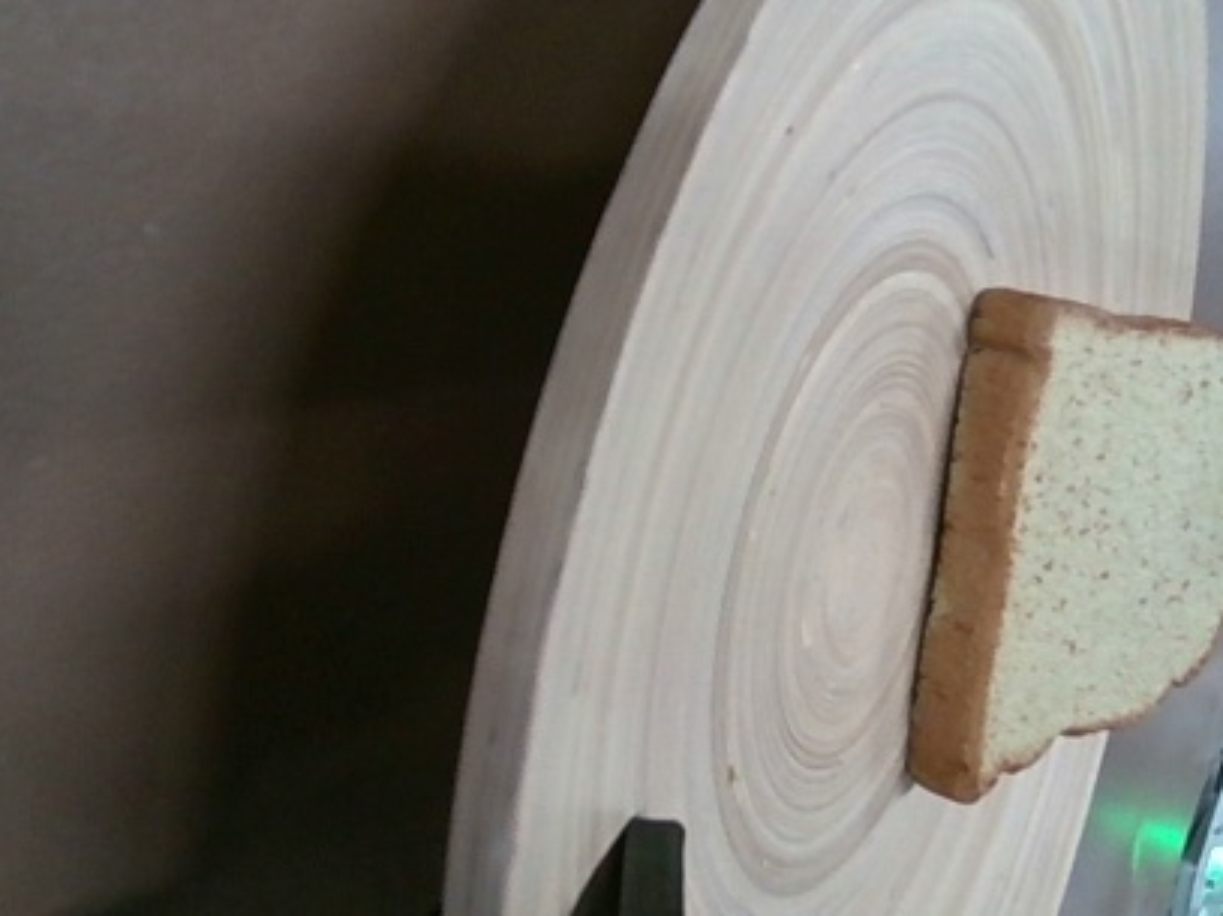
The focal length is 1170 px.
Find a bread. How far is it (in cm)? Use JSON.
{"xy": [1098, 542], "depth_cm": 26.0}
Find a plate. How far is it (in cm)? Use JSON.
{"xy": [887, 166], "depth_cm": 18.4}
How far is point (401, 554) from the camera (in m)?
0.15
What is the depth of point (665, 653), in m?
0.15
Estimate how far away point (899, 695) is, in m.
0.25
